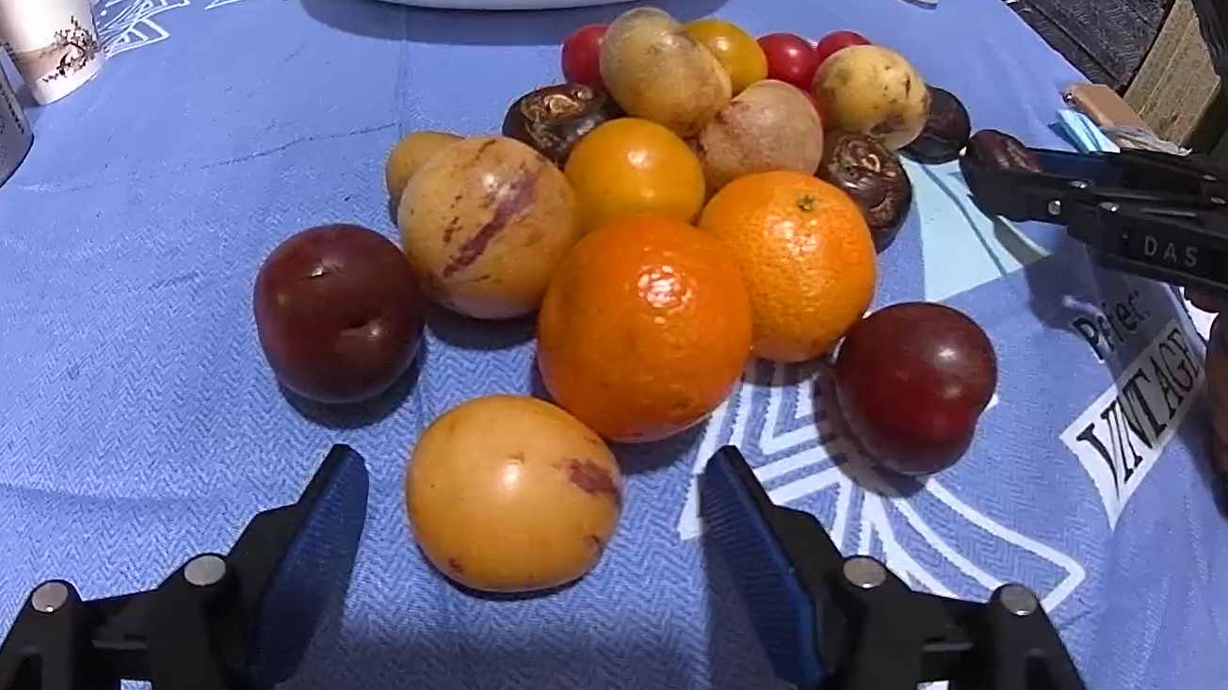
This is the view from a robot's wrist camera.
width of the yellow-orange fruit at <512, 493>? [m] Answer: Around 0.039m
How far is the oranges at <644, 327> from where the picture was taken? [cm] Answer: Around 10.0cm
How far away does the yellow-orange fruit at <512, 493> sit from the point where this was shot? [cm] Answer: Around 9.3cm
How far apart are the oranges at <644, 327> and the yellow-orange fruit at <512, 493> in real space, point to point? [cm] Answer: Around 3.6cm
